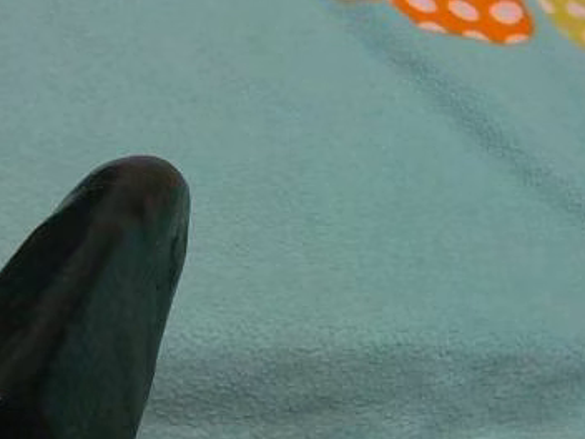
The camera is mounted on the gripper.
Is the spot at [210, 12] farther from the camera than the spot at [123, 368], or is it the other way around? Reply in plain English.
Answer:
Of the spot at [210, 12] and the spot at [123, 368], the one farther from the camera is the spot at [210, 12].
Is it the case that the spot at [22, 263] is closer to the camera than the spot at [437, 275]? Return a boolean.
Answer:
True
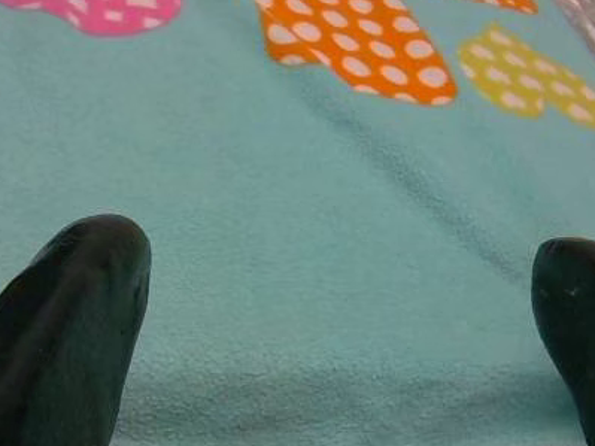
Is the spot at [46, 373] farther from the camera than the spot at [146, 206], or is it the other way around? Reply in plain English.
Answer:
Of the spot at [46, 373] and the spot at [146, 206], the one farther from the camera is the spot at [146, 206].
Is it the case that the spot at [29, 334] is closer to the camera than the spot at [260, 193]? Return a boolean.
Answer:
True
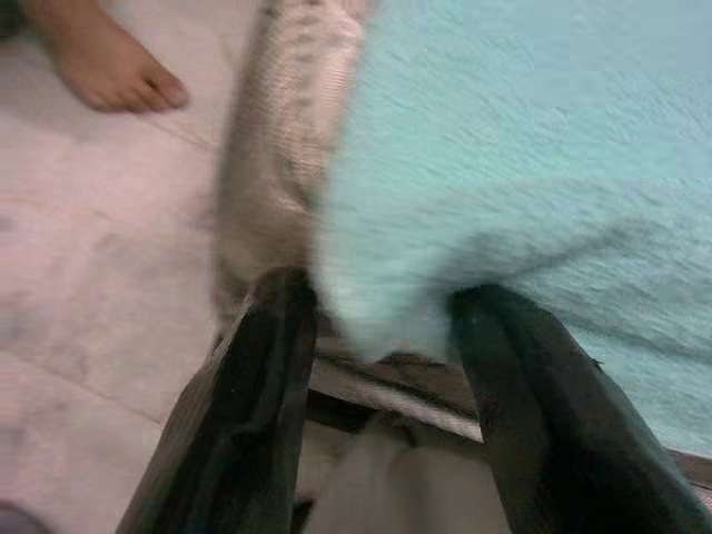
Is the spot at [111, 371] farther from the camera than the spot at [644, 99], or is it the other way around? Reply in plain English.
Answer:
Of the spot at [111, 371] and the spot at [644, 99], the one farther from the camera is the spot at [111, 371].
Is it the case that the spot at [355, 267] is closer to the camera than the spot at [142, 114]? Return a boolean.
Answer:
True
